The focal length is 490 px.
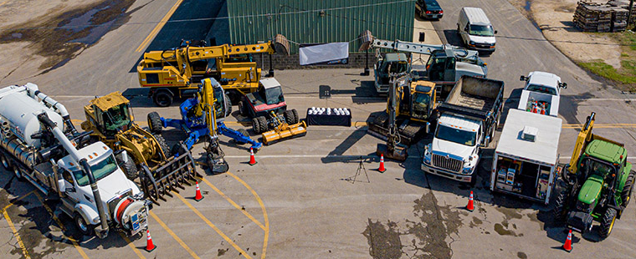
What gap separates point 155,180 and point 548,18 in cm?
3421

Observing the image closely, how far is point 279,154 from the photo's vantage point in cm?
2203

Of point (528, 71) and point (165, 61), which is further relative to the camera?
point (528, 71)

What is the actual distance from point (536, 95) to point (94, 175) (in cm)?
2033

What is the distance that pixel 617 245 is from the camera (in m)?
16.5

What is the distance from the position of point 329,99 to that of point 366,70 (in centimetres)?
455

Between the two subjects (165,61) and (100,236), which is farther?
(165,61)

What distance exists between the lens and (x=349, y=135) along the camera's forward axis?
23.8 m

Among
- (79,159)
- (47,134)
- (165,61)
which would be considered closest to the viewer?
(79,159)

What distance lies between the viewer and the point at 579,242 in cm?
1649

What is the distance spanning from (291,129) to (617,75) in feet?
69.9

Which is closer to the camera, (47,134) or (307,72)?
(47,134)

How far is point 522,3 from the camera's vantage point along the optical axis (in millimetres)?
42996

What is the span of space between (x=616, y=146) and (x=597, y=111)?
31.2 feet

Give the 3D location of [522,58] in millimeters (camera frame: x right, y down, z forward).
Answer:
(13810, -4831, 33251)

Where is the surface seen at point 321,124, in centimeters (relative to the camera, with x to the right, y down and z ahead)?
(19, -27, 2472)

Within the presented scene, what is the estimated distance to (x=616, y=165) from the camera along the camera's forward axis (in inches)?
667

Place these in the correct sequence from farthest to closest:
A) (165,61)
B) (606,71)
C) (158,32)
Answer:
(158,32)
(606,71)
(165,61)

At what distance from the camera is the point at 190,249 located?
53.4 ft

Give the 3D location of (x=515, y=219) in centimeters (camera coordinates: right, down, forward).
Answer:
(711, 325, 1775)

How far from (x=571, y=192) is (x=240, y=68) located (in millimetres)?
17148

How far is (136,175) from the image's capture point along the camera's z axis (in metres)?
19.8

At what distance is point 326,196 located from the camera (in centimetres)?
1904
